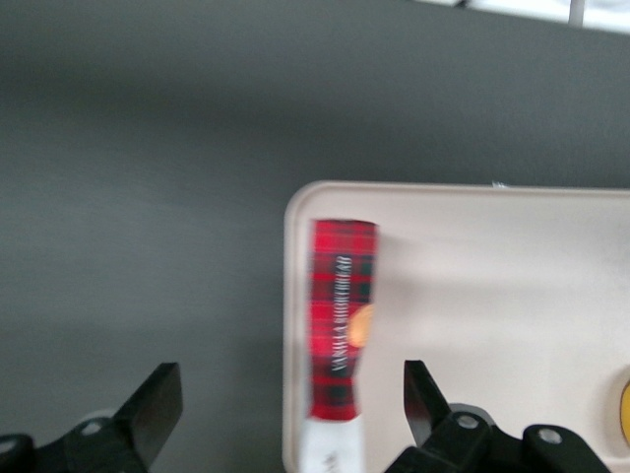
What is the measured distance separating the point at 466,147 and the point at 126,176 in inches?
11.79

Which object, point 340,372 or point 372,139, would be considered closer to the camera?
point 340,372

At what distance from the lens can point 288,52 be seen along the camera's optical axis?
13.03 inches

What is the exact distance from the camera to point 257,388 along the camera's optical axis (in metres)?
0.33

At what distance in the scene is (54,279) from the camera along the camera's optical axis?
1.037 ft

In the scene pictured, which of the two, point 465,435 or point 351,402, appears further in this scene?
point 351,402

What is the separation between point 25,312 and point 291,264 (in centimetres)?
22.4

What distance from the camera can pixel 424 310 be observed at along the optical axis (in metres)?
0.34

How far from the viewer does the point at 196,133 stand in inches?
12.78

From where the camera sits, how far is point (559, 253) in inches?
14.03

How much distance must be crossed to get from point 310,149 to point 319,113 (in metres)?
0.03

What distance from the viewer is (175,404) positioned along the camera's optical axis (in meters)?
0.14

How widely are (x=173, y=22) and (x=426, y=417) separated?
352 mm

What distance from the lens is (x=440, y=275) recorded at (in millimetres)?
346

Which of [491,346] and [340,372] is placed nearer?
[340,372]

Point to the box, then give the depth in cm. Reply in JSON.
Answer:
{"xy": [341, 325], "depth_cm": 23.0}

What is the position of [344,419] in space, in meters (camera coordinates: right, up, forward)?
(0.016, -0.107, 0.230)

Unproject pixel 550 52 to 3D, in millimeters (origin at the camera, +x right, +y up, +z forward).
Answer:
(217, 176, 354)
